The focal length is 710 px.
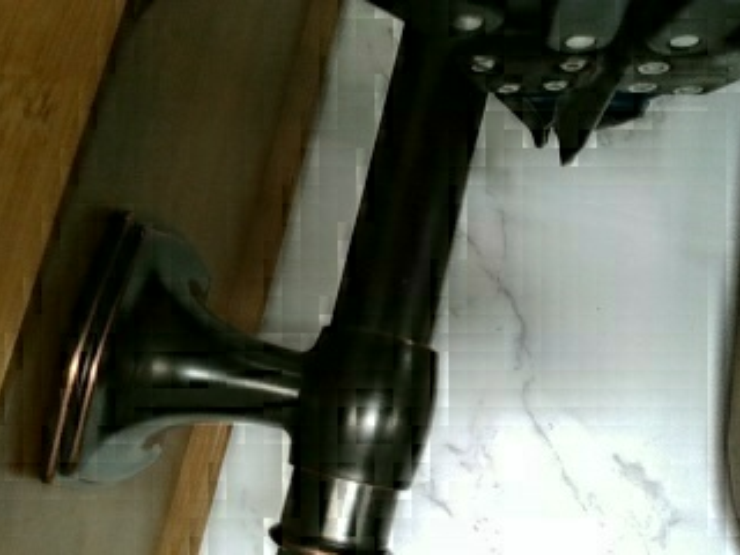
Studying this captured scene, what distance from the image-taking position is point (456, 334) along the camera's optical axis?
22.2cm

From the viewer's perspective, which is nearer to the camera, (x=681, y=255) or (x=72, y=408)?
(x=72, y=408)

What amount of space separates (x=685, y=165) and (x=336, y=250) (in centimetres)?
11.7

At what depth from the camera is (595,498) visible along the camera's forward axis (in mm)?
209

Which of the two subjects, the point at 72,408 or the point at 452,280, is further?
the point at 452,280

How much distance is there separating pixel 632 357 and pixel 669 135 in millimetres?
75

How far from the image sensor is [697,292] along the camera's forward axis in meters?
0.219

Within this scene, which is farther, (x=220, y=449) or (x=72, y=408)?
(x=220, y=449)

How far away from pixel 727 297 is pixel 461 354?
0.279ft

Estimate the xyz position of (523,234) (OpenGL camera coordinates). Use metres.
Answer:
(0.049, 0.014, -0.226)

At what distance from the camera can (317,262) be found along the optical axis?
9.01 inches

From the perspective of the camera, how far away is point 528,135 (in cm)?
23.2

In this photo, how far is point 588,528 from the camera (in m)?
0.208

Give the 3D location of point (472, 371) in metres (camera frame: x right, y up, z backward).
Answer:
(0.032, -0.029, -0.219)

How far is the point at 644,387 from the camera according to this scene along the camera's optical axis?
21.4 centimetres

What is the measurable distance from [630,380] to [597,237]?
0.151 ft

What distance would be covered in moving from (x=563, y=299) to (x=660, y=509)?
0.068 metres

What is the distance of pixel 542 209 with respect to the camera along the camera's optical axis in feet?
0.746

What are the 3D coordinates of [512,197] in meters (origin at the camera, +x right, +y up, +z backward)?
(0.046, 0.026, -0.229)

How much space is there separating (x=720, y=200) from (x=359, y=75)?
0.125m

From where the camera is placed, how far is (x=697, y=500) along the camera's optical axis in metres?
0.207
